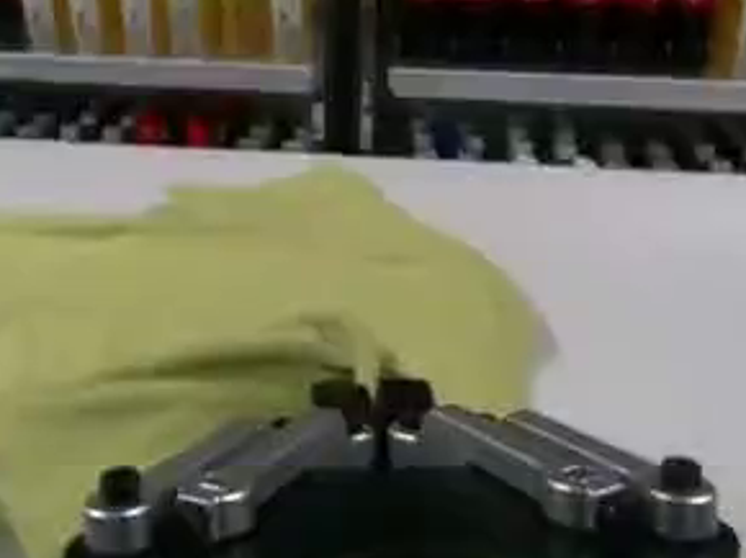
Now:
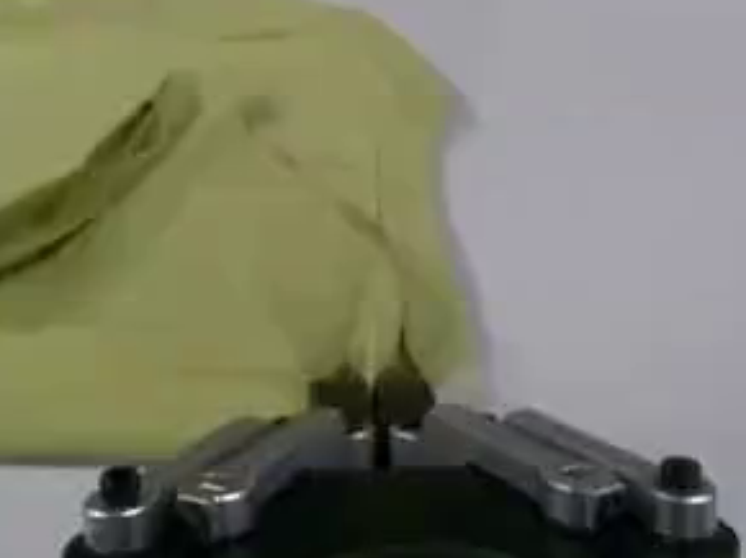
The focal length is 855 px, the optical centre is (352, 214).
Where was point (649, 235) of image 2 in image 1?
[697, 457]
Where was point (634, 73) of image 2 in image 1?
[688, 313]
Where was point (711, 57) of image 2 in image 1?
out of view
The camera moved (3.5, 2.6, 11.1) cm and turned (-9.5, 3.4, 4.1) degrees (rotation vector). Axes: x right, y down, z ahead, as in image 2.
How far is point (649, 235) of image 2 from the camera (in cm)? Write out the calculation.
Match in image 1: (697, 457)
Lens distortion: small
Without the rotation = (697, 457) rotated by (9.5, -3.4, -4.1) degrees = (641, 284)
Disparity in y = 284 - 235 = 49 px
Pixels from centre = 284 - 214 = 70 px
Depth = (focal length * move down - pixels from centre * move ahead) / disparity = (855 * 2.6 - 70 * 11.1) / 49 = (2223 - 777) / 49 = 1446 / 49 = 29.5 cm
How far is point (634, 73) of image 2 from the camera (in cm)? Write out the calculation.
Match in image 1: (688, 313)
Lens distortion: small
Without the rotation = (688, 313) rotated by (9.5, -3.4, -4.1) degrees = (631, 148)
Disparity in y = 148 - 73 = 75 px
Pixels from centre = 148 - 214 = -66 px
Depth = (focal length * move down - pixels from centre * move ahead) / disparity = (855 * 2.6 - (-66) * 11.1) / 75 = (2223 - (-732.6)) / 75 = 2955.6 / 75 = 39.4 cm
